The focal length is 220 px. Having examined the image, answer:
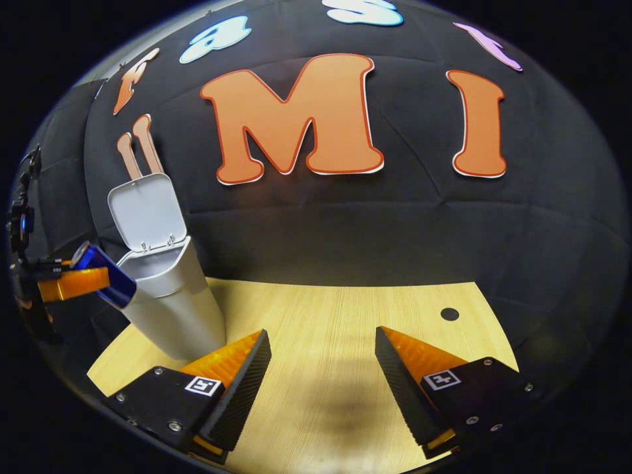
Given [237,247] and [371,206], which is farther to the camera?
[237,247]

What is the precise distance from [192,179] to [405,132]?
503 mm

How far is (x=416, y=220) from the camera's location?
0.45m

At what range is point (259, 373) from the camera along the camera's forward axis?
0.347 feet

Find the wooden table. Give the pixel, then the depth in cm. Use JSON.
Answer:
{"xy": [327, 316], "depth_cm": 53.9}

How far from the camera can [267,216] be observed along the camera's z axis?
1.639 ft

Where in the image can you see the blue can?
[120,288]

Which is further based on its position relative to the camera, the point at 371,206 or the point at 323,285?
the point at 323,285

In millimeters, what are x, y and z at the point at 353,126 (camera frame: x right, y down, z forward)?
(71, -238, 348)

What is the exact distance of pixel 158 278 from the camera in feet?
0.93

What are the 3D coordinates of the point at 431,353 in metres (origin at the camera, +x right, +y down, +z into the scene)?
(0.068, 0.077, 0.092)

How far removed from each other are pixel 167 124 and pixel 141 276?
44.8cm

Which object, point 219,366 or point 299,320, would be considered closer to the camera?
point 219,366

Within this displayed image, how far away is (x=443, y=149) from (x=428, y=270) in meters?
0.38

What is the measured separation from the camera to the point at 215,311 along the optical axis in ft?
1.62

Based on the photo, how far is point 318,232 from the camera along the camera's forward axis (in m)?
0.51

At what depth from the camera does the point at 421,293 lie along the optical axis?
0.56 meters

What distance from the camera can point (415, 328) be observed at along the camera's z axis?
0.45 m

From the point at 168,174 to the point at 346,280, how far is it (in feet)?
2.01
